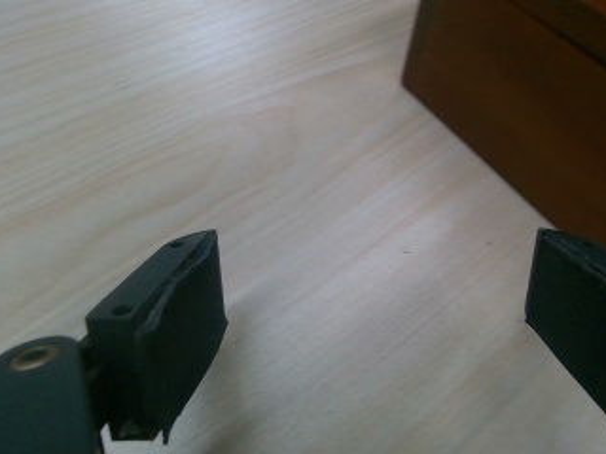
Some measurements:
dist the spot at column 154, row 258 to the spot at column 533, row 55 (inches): 4.5
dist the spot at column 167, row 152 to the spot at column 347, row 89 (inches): 2.9
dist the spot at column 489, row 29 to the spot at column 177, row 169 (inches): 4.4
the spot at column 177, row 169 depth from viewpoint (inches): 5.8
